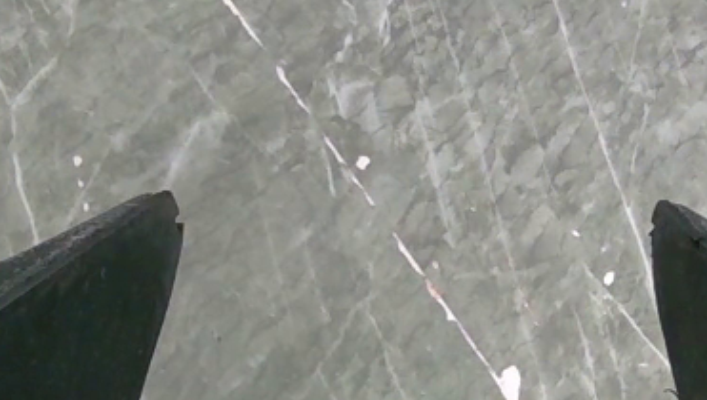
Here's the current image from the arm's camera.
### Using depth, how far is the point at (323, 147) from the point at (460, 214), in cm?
Around 7.6 centimetres, point to point.

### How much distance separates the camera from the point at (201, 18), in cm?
Depth: 40.3 centimetres.

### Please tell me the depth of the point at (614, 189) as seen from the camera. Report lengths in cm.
It's 44.0 centimetres away.

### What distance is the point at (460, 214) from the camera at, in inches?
It's 16.2 inches away.

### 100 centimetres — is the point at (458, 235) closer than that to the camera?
Yes

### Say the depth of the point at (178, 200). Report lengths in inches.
14.8 inches or so.

